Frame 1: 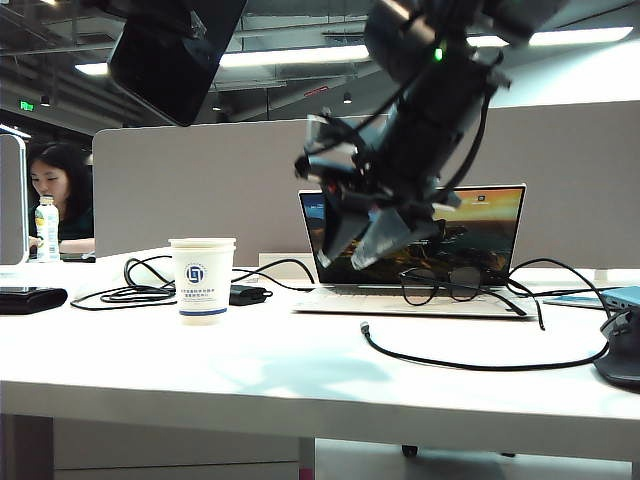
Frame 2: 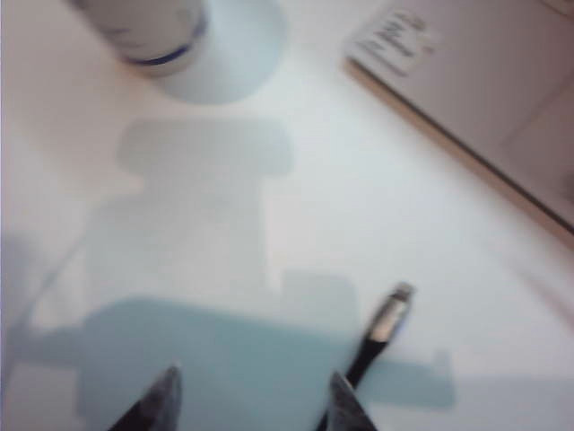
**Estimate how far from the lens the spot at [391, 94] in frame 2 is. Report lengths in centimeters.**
20.4

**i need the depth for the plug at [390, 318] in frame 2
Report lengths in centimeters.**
17.2

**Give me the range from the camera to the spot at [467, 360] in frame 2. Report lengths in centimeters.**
16.4

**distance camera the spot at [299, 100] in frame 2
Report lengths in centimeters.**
21.0

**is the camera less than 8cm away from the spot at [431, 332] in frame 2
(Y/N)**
N

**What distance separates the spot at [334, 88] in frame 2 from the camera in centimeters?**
21.0

